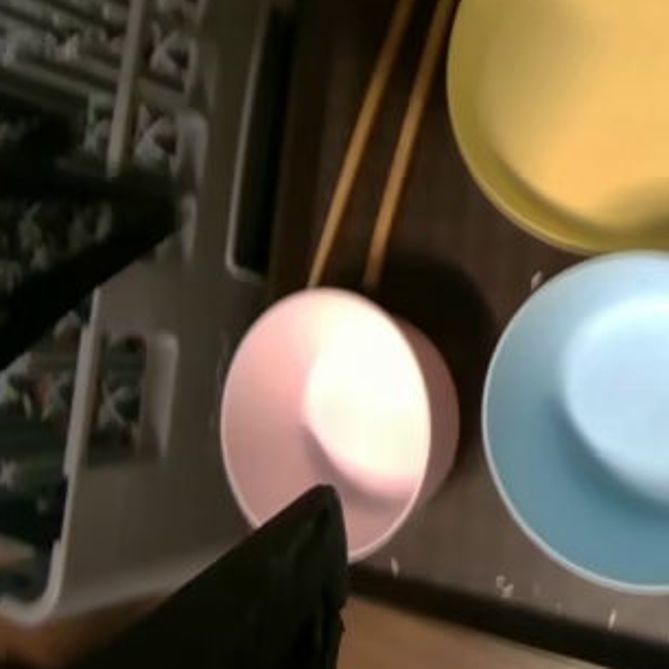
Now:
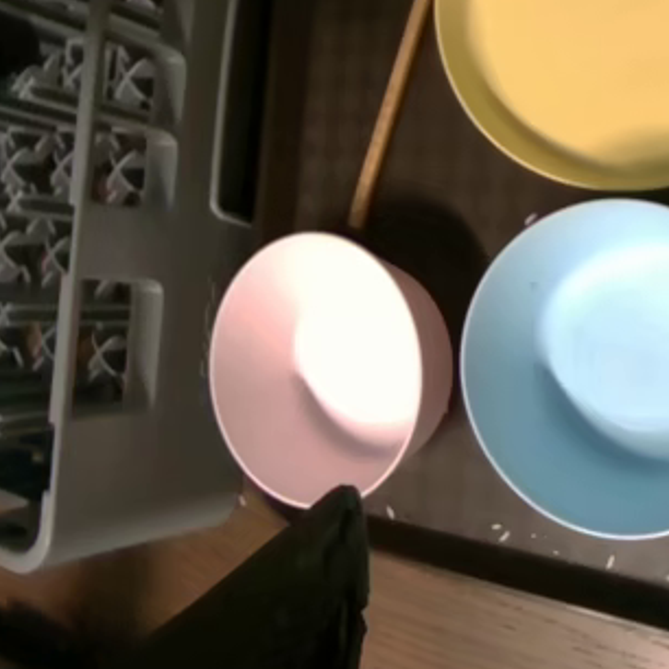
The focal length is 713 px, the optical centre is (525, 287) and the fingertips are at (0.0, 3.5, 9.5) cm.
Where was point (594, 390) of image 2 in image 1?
[614, 437]
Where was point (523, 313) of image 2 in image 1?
[544, 363]
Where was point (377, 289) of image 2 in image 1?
[387, 344]
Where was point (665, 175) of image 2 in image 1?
out of view
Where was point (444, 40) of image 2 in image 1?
[455, 108]
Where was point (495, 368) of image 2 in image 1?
[514, 416]
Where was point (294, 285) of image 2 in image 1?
[305, 339]
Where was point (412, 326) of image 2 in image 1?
[420, 381]
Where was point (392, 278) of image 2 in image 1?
[402, 334]
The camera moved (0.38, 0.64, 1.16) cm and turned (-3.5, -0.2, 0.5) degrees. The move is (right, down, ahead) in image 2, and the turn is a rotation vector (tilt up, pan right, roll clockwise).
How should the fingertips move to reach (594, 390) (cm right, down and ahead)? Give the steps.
In image 1: (614, 437)
Lens distortion: too large to triangulate
Depth ≈ 29.8 cm
Right of the camera = (x − centre x) × depth / focal length = (594 − 525) × 29.8 / 713 = 2.9 cm
Down from the camera = (y − centre y) × depth / focal length = (390 − 287) × 29.8 / 713 = 4.3 cm
Offset = (right, down, depth) − fingertips = (2.9, 4.3, 29.8) − (0.0, 3.5, 9.5) = (2.9, 0.8, 20.3) cm
Between the fingers? no
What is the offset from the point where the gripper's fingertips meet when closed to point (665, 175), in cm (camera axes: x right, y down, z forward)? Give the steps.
In image 1: out of view, so can't triangulate
Depth ≈ 28.3 cm
Right of the camera = (x − centre x) × depth / focal length = (665 − 525) × 28.3 / 713 = 5.6 cm
Down from the camera = (y − centre y) × depth / focal length = (175 − 287) × 28.3 / 713 = -4.4 cm
Offset = (right, down, depth) − fingertips = (5.6, -4.4, 28.3) − (0.0, 3.5, 9.5) = (5.6, -7.9, 18.8) cm
Between the fingers? no
